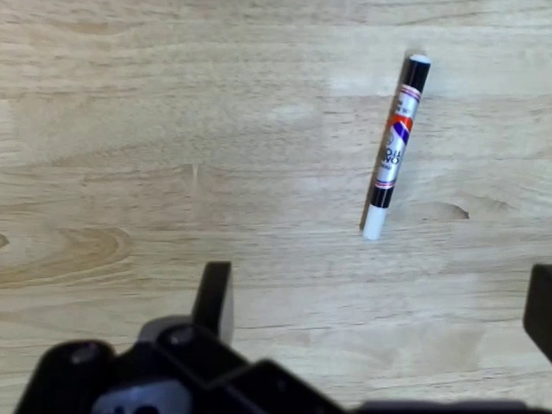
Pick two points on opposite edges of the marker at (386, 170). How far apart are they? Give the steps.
Real span ≈ 14.7 cm
Edge pixels: (368, 240), (419, 53)
Span in the image = √((419 - 368)² + (240 - 53)²) = 194 px
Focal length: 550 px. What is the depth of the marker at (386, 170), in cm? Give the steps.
Distance from the camera = focal length × real span / span in the image = 550 × 14.7 / 194 = 41.7 cm
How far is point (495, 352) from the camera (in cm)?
51.4
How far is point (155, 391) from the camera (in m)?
0.112
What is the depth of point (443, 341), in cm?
50.4
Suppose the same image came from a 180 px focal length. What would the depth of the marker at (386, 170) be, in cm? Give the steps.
Distance from the camera = focal length × real span / span in the image = 180 × 14.7 / 194 = 13.6 cm
